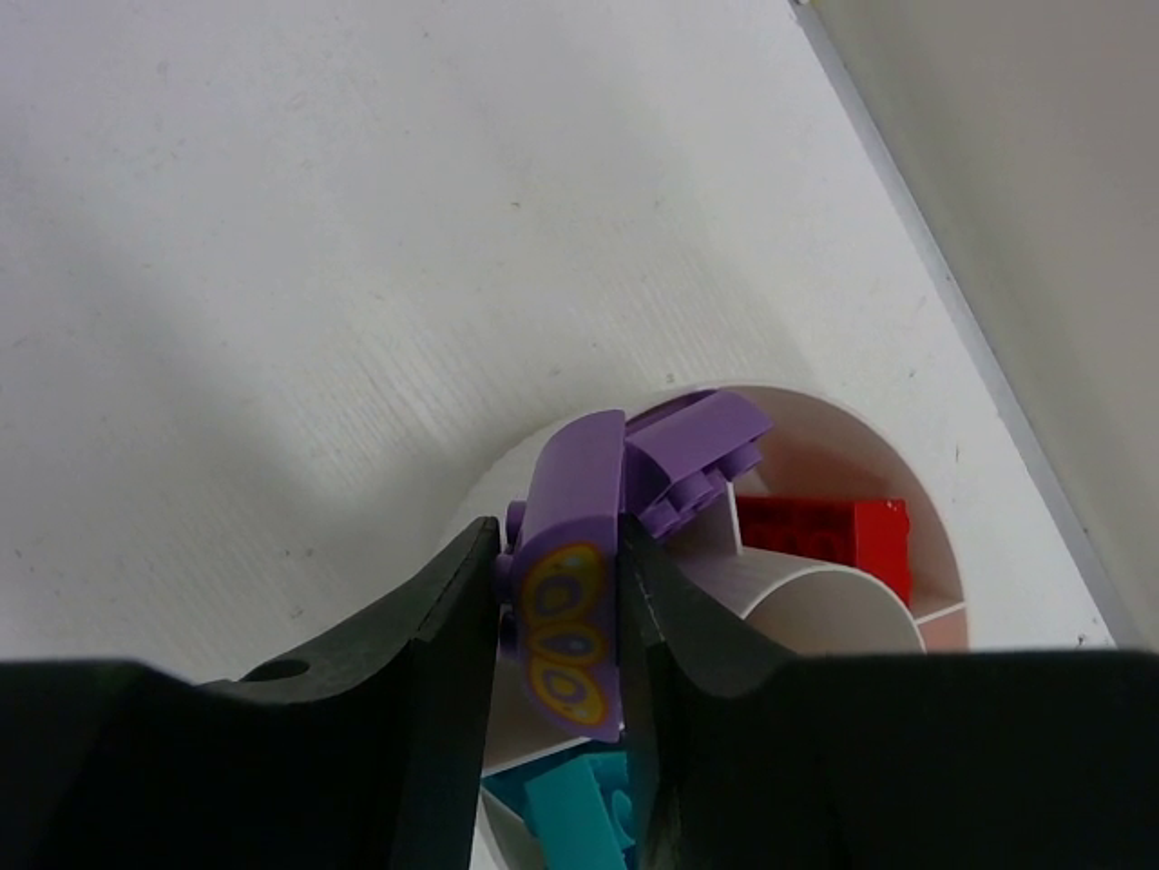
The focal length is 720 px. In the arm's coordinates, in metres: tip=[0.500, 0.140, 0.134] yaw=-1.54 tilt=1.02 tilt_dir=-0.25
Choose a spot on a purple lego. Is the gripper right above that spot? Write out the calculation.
Purple lego: at (694, 443)
Going straight down, the gripper lands at: (558, 532)
Offset right in the picture ≈ 0.028 m
Offset up in the picture ≈ 0.018 m
Picture right, in the arm's axes = (cos(yaw), sin(yaw)) = (cos(-1.54), sin(-1.54)) = (0.031, -1.000)
Picture up, in the arm's axes = (-sin(yaw), cos(yaw)) = (1.000, 0.031)
Move = offset right × picture right + offset up × picture up = 0.028 × (0.031, -1.000) + 0.018 × (1.000, 0.031) = (0.019, -0.027) m
Goal = tip + move = (0.500, 0.140) + (0.019, -0.027) = (0.519, 0.113) m
Distance to move = √(0.019² + (-0.027)²) = 0.033 m
Lined up (within 0.02 m)? 0.033 ≥ 0.02, so no
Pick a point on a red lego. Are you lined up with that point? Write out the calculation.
Red lego: at (862, 535)
Going straight down, the gripper lands at: (558, 532)
Offset right in the picture ≈ 0.093 m
Offset up in the picture ≈ -0.004 m
Picture right, in the arm's axes = (cos(yaw), sin(yaw)) = (cos(-1.54), sin(-1.54)) = (0.031, -1.000)
Picture up, in the arm's axes = (-sin(yaw), cos(yaw)) = (1.000, 0.031)
Move = offset right × picture right + offset up × picture up = 0.093 × (0.031, -1.000) + (-0.004) × (1.000, 0.031) = (-0.001, -0.093) m
Goal = tip + move = (0.500, 0.140) + (-0.001, -0.093) = (0.499, 0.047) m
Distance to move = √((-0.001)² + (-0.093)²) = 0.093 m
Lined up (within 0.02 m)? 0.093 ≥ 0.02, so no
